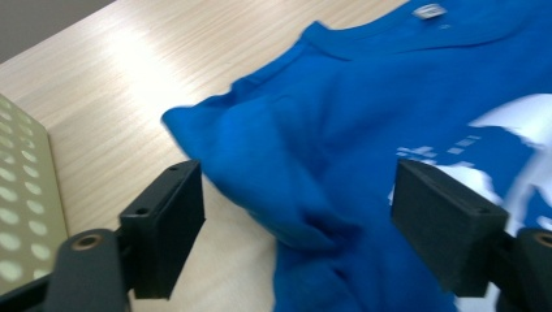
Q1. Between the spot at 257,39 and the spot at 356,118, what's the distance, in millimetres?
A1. About 120 mm.

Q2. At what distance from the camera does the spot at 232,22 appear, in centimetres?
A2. It's roughly 25.0 cm from the lens.

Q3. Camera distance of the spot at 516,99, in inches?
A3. Roughly 5.7 in.

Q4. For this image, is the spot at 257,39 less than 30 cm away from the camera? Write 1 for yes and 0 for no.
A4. 1

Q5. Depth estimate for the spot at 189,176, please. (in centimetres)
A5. The spot at 189,176 sits about 8.6 cm away.

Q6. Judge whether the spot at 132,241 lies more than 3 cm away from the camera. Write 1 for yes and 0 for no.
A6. 1

